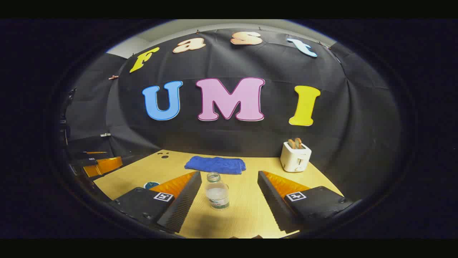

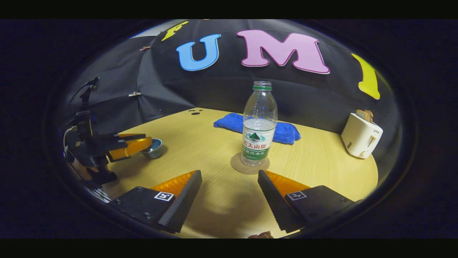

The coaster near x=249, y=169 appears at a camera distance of 24.5 cm.
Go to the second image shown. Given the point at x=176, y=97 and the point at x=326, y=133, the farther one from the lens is the point at x=176, y=97.
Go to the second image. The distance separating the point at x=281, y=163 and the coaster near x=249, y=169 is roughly 9.3 cm.
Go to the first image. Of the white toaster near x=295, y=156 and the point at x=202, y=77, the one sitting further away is the point at x=202, y=77.
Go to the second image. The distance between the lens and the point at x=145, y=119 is 70.7 cm.
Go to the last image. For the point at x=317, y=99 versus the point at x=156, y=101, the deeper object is the point at x=156, y=101.
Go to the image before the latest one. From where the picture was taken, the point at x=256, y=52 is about 51.1 cm away.
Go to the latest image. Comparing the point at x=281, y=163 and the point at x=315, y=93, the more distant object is the point at x=315, y=93.
